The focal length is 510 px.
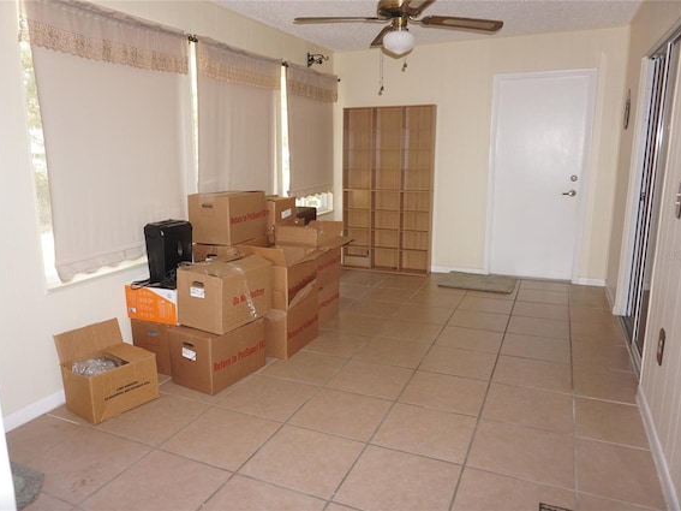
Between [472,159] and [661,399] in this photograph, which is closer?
[661,399]

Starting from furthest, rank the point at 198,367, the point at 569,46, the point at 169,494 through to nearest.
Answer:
1. the point at 569,46
2. the point at 198,367
3. the point at 169,494

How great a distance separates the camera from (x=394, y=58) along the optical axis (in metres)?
5.57

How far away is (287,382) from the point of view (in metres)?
3.02

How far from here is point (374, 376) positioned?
10.2ft

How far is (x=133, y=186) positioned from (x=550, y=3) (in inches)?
133

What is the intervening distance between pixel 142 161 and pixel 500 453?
102 inches

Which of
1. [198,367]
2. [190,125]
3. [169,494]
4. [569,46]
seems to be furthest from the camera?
[569,46]

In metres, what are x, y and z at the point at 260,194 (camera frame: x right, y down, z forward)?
(-0.60, -0.46, 3.78)

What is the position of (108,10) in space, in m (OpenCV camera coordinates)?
(-1.27, -1.34, 2.74)

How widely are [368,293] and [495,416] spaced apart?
2422 millimetres

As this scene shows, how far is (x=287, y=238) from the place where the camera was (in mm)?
3885

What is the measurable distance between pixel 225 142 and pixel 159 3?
1.05m

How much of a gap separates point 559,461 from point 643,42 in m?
3.36

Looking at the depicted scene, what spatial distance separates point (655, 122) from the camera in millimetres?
3835

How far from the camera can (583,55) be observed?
16.1 ft

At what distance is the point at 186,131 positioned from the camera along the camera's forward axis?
3489 millimetres

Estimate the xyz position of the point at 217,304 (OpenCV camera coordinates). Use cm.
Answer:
(-67, 27, 277)

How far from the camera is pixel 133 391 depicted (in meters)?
2.67

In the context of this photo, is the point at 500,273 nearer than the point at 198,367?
No

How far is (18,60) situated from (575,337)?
386 cm

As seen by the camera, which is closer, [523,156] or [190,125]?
[190,125]

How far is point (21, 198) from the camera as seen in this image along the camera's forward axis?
2432mm
